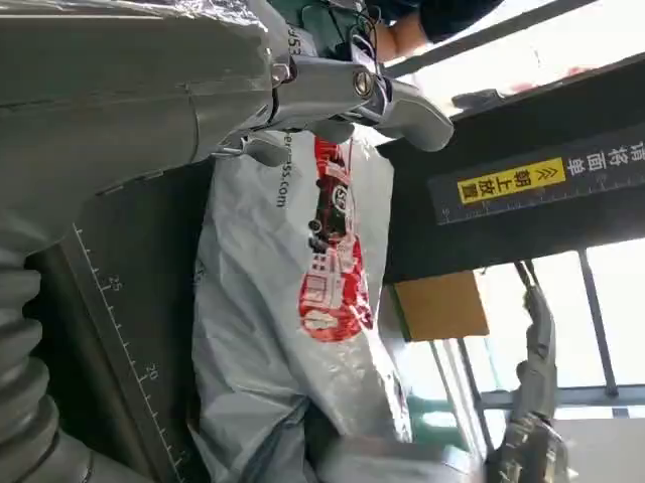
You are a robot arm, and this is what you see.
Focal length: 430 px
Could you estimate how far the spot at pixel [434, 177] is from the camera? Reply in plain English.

The spot at pixel [434, 177] has a depth from the camera of 37.4 cm.

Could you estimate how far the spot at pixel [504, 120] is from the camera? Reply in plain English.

The spot at pixel [504, 120] has a depth from the camera of 34.2 cm.

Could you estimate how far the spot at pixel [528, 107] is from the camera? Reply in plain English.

The spot at pixel [528, 107] has a depth from the camera of 33.3 cm.

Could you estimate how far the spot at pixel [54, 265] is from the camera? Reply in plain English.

The spot at pixel [54, 265] has a depth from the camera of 16.8 cm.

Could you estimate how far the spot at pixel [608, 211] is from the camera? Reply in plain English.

The spot at pixel [608, 211] has a depth from the camera of 32.8 cm.

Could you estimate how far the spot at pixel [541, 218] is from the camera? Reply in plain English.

The spot at pixel [541, 218] has a depth from the camera of 34.8 cm.

